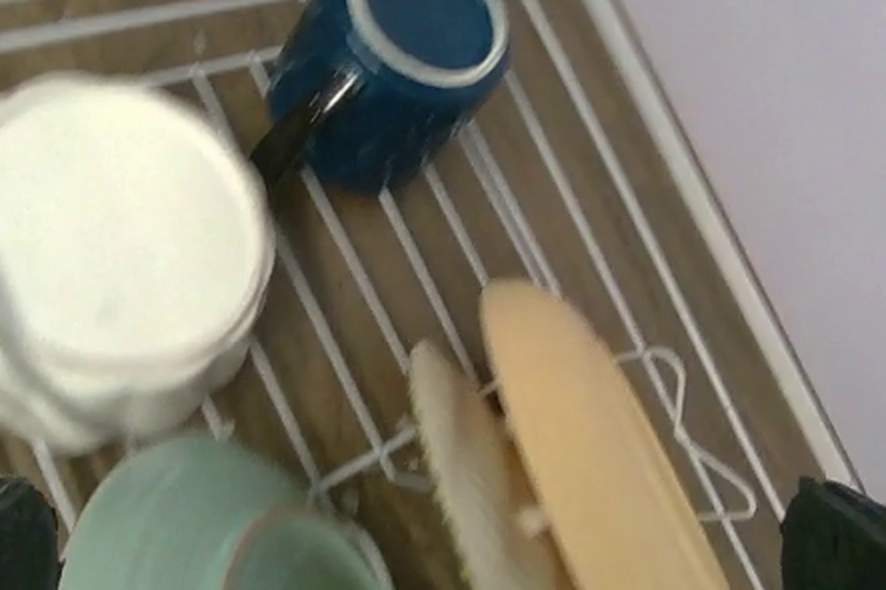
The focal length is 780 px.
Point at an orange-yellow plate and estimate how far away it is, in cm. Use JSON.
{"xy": [621, 497], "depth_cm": 23.9}
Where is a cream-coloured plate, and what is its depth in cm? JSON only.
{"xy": [495, 537], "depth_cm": 21.5}
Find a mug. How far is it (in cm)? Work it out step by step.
Position in the image: (395, 57)
Edges: (297, 24), (458, 128)
Apparent span = √((458 - 297)² + (128 - 24)²) = 192 px
True span ≈ 7.8 cm
Depth = focal length · true span / apparent span = 780 · 7.8 / 192 = 31.7 cm
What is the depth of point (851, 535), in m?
0.079
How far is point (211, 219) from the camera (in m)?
0.289
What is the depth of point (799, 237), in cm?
49.1
